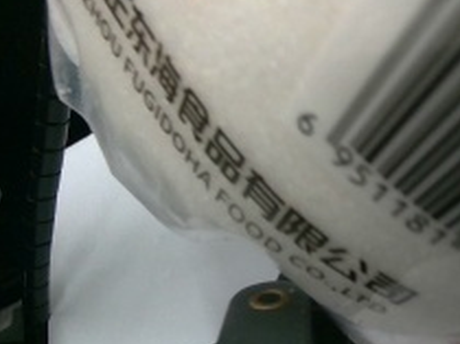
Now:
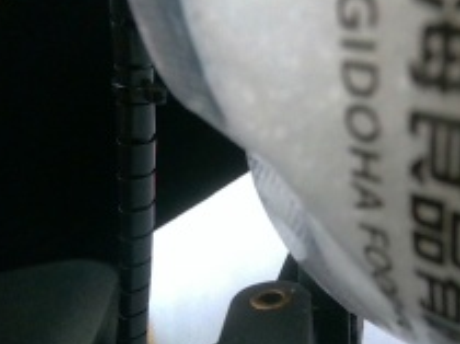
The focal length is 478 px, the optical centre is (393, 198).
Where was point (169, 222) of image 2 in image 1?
[81, 143]
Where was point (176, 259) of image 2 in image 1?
[82, 179]
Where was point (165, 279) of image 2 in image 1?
[69, 199]
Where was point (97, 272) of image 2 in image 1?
out of view
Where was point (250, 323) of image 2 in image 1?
on the gripper
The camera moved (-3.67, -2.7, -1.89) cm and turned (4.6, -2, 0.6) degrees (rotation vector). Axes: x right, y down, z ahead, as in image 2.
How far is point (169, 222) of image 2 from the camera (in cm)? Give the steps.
Match in image 1: (81, 143)
Lens distortion: small
With the camera's turn undone = (81, 143) rotated by (-4.6, 2, -0.6) degrees = (106, 185)
Parallax in x = 106 - 169 = -63 px
Pixels from centre = 106 - 393 = -287 px
Depth = (focal length * move right - pixels from centre * move ahead) / parallax = (478 * (-3.67) - (-287) * (-1.89)) / (-63) = (-1754.26 - 542.43) / (-63) = -2296.69 / (-63) = 36.5 cm
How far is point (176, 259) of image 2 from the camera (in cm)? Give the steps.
Match in image 1: (82, 179)
Lens distortion: small
With the camera's turn undone = (82, 179) rotated by (-4.6, 2, -0.6) degrees = (105, 220)
Parallax in x = 105 - 176 = -71 px
Pixels from centre = 105 - 393 = -288 px
Depth = (focal length * move right - pixels from centre * move ahead) / parallax = (478 * (-3.67) - (-288) * (-1.89)) / (-71) = (-1754.26 - 544.32) / (-71) = -2298.58 / (-71) = 32.4 cm
